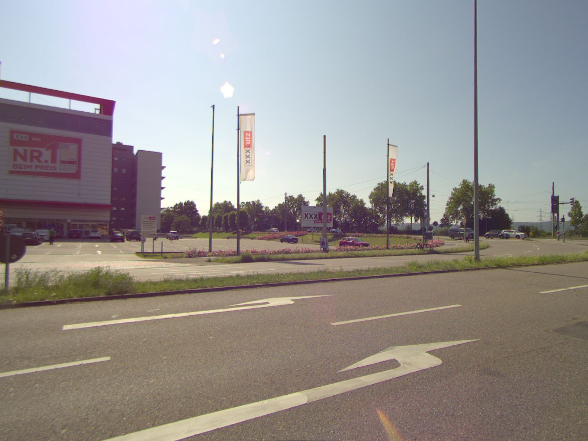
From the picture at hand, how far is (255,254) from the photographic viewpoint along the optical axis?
23451 mm

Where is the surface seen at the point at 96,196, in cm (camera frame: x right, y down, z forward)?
(-4078, -467, 7563)

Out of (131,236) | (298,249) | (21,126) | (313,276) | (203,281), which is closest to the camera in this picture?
(203,281)

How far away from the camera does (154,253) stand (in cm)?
2835

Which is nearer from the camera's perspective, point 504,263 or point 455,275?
point 455,275

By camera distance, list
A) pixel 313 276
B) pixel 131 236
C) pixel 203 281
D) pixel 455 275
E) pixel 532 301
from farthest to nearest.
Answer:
pixel 131 236
pixel 455 275
pixel 313 276
pixel 203 281
pixel 532 301

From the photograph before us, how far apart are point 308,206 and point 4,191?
189 feet

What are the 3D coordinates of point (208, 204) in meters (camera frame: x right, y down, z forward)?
(-7.96, -1.43, 34.03)

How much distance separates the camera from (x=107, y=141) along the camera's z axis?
252 ft

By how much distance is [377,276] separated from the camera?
10.5 metres

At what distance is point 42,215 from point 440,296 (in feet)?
269

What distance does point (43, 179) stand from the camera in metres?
71.2

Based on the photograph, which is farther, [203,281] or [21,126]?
[21,126]

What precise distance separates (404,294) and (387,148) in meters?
30.7

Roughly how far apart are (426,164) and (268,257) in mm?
43008

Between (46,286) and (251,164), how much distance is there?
852 inches

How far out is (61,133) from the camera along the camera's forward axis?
72.8 metres

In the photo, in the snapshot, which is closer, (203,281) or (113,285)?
(113,285)

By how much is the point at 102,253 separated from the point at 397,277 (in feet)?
81.8

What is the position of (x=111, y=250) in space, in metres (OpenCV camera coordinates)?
(-15.33, 2.44, 30.65)

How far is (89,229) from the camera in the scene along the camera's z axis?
6558 centimetres

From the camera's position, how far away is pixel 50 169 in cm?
7173

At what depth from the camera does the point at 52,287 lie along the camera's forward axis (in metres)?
7.61
